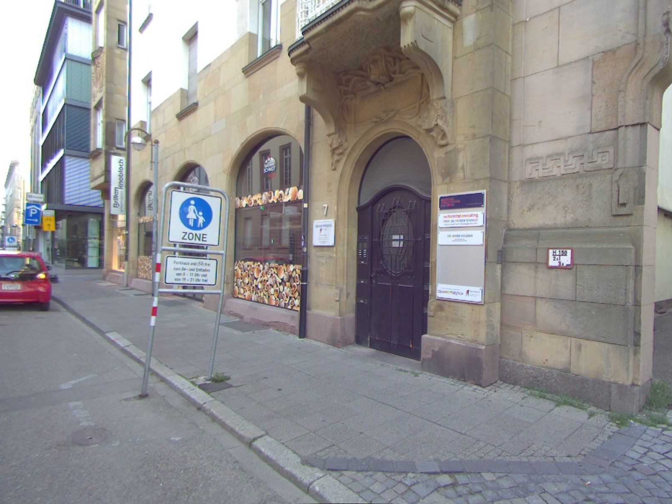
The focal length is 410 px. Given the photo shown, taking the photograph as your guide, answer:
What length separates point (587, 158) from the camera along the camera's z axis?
400cm

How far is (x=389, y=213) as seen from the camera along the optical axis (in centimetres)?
715

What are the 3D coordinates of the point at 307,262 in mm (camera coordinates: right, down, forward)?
(-480, 174, 6957)

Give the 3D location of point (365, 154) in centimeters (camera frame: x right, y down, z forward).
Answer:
(46, -143, 632)

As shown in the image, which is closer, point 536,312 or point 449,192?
point 536,312

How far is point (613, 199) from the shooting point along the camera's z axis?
3790 millimetres

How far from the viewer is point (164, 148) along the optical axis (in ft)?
41.8

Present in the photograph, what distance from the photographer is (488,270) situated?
14.7 feet

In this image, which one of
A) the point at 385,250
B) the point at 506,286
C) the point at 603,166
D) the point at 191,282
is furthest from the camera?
the point at 385,250

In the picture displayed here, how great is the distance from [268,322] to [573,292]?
5443 mm

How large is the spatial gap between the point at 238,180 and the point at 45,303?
6.24 metres

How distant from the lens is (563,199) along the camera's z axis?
415cm

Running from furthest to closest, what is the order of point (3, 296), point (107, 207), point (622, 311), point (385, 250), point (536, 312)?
point (107, 207), point (3, 296), point (385, 250), point (536, 312), point (622, 311)

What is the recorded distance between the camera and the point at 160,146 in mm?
13024

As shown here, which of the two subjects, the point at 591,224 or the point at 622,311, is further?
the point at 591,224

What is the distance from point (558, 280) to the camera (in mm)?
4085

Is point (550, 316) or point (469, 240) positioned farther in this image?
point (469, 240)

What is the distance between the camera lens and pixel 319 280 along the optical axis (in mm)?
6709

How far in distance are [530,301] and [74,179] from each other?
105ft

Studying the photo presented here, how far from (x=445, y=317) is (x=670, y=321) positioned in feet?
20.1

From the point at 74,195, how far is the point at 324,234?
28.6 meters

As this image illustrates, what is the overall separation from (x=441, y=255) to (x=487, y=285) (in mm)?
3504

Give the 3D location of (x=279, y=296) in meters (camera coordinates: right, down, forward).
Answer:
(-1.08, 0.82, 7.98)
